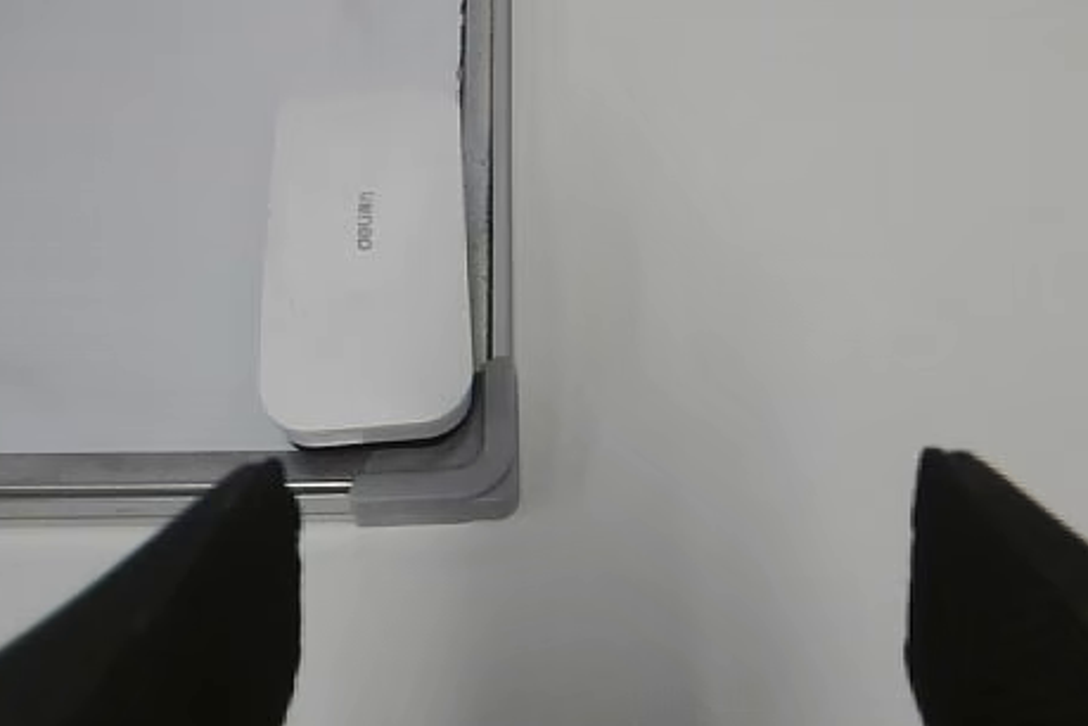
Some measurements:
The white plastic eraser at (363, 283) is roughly 2.4 in across.
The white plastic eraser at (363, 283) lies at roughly 14.0 in from the camera.
